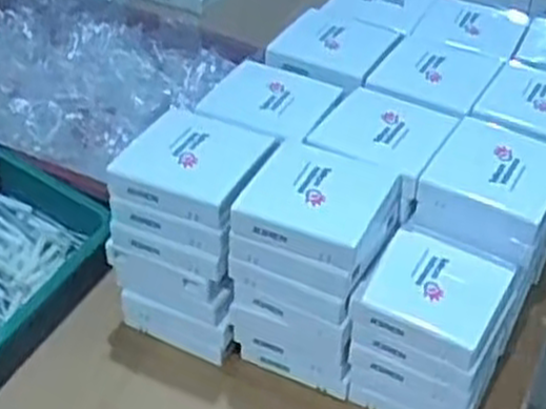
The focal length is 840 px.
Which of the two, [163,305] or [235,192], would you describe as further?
[163,305]

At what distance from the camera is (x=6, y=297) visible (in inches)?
24.99

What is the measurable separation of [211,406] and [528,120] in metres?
0.303

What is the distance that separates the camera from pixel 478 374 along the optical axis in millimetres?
520

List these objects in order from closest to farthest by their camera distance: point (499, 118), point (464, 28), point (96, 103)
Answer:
point (499, 118)
point (464, 28)
point (96, 103)

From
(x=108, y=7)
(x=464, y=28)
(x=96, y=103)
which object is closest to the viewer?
(x=464, y=28)

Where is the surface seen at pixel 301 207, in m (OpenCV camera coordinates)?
(0.018, 0.002, 0.527)

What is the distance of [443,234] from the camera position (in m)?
0.565

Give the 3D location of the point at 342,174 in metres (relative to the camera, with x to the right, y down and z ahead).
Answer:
(0.046, -0.020, 0.556)

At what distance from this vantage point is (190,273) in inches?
22.44

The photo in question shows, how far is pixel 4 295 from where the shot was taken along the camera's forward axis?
0.634 metres

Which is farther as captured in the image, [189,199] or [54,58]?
[54,58]

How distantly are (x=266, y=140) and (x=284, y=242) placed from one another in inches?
3.73

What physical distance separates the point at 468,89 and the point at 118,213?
0.272 metres

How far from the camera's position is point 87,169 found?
70.2cm

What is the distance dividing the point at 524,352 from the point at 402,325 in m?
0.164

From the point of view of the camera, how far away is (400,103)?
61.1 cm

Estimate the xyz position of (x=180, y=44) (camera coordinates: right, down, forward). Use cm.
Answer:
(-8.9, -15.5, 82.1)

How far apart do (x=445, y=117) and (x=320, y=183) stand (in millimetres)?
126

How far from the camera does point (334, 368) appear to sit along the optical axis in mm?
579

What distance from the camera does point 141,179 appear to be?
1.807 feet

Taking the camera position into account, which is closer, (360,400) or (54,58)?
(360,400)

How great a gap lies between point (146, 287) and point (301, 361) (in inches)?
4.74
